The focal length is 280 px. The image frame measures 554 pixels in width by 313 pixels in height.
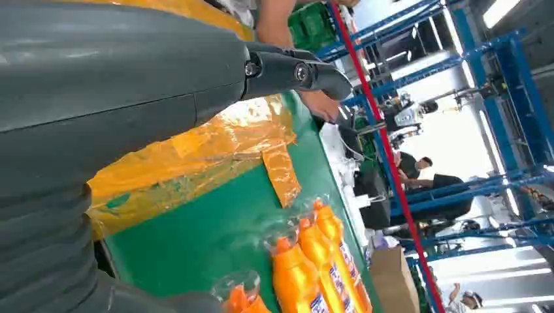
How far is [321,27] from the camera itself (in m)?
2.420

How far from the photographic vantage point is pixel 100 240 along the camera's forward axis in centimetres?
24.7

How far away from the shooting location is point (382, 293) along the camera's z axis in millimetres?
933

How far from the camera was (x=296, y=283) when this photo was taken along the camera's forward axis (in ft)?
1.372

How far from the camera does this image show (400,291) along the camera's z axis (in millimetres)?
919

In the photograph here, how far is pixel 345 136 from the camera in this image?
1208 mm

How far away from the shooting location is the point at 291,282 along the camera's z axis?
0.419m
